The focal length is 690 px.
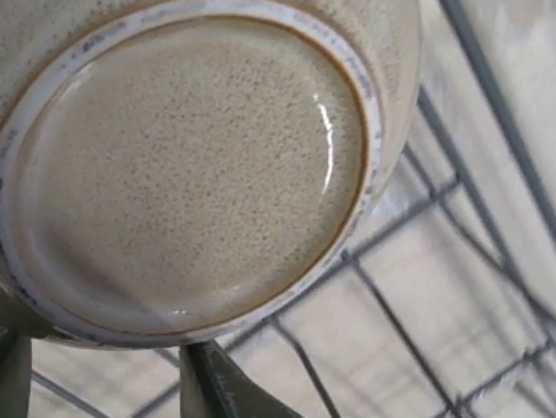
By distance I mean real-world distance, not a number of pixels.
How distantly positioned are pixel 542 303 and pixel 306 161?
24.2 cm

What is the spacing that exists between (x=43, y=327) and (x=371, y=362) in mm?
207

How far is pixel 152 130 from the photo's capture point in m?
0.089

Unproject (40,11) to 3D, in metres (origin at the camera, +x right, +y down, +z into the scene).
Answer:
(-0.027, -0.022, 0.075)

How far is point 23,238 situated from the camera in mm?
89

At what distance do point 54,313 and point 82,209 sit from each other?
0.019 meters

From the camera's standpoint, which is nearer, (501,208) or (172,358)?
(172,358)

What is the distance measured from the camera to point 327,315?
0.866 ft

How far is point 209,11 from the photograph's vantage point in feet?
0.274

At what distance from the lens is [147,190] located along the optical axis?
0.094m

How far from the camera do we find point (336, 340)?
275 mm

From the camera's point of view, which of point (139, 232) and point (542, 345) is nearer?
point (139, 232)

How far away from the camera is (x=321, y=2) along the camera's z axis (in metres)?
0.092

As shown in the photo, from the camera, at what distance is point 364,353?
287mm

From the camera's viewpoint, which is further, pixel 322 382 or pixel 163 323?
pixel 322 382

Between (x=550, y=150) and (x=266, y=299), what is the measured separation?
0.589 ft

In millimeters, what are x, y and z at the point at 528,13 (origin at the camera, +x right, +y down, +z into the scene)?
(72, -58, 224)

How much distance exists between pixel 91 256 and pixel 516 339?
0.873ft

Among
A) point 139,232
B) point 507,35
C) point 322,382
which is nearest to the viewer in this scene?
point 139,232

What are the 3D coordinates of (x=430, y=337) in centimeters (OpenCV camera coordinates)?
(6.0, 5.3, 29.7)

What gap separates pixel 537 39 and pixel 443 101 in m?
0.034

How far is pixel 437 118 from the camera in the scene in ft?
0.762

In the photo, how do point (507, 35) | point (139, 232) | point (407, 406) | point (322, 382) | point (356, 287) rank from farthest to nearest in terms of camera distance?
point (407, 406) > point (322, 382) > point (356, 287) > point (507, 35) > point (139, 232)
